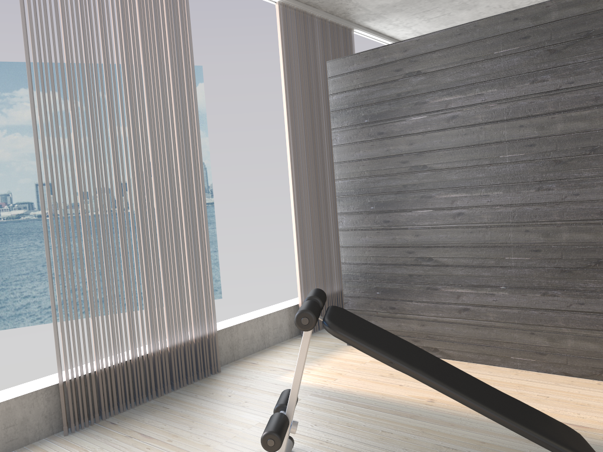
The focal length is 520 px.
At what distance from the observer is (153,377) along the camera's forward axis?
326cm

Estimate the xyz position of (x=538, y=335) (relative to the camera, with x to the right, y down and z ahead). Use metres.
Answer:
(1.41, 0.65, 3.11)

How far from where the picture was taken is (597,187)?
9.35 ft

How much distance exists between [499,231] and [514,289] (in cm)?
37

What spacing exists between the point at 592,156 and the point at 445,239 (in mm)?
978

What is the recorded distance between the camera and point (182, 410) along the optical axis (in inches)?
117

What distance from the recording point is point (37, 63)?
29.2 m

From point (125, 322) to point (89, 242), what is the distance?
517 millimetres

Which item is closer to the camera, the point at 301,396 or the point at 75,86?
the point at 75,86

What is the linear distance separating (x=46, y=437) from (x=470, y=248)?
8.74ft

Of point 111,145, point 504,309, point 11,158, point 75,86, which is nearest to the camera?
point 75,86

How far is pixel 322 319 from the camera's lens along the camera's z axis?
208 cm

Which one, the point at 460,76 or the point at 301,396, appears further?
the point at 460,76

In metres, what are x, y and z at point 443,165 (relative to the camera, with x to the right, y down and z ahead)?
(0.92, -0.40, 3.38)

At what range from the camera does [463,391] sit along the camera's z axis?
1900 mm

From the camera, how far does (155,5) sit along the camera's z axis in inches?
128

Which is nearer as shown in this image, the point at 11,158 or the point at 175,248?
the point at 175,248

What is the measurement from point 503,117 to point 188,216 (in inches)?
80.8

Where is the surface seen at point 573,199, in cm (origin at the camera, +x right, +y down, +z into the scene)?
(153, -15, 293)

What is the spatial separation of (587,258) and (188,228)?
2.39m

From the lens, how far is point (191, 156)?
135 inches

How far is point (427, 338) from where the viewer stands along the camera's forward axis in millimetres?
3573

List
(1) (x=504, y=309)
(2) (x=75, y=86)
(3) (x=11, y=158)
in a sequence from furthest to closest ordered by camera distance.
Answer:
(3) (x=11, y=158) → (1) (x=504, y=309) → (2) (x=75, y=86)
